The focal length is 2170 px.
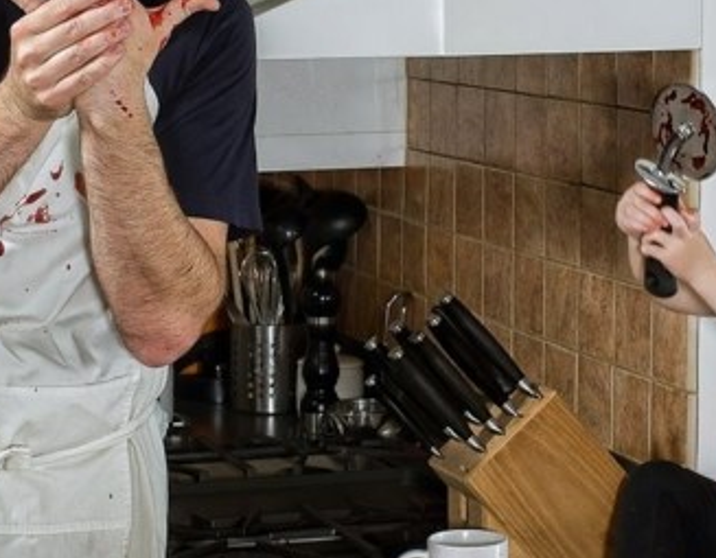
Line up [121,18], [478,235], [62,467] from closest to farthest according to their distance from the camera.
[121,18]
[62,467]
[478,235]

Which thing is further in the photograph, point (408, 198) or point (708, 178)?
point (408, 198)

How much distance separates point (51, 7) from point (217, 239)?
459mm

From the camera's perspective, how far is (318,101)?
3179 mm

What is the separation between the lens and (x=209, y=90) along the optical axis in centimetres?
215

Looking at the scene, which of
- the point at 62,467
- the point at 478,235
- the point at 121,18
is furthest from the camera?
the point at 478,235

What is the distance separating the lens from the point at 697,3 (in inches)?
92.1

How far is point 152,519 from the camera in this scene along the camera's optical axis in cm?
219

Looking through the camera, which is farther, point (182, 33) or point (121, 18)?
point (182, 33)

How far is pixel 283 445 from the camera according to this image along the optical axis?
9.33 feet

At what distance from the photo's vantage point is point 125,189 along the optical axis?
1.94 m

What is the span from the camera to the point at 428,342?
242cm

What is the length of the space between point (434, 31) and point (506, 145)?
650 millimetres

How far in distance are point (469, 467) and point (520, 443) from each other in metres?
0.06

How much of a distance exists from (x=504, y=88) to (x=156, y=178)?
103cm

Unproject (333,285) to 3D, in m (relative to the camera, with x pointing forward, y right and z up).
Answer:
(3.31, -0.04, -0.01)

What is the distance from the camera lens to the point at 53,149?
2.06 metres

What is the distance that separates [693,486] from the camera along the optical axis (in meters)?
2.25

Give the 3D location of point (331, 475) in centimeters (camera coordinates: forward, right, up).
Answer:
(262, -3, -24)

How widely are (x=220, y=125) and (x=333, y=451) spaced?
707 mm

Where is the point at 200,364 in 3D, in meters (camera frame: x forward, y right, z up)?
(3.31, -0.24, -0.13)

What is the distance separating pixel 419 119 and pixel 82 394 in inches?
46.9

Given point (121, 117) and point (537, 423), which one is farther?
point (537, 423)
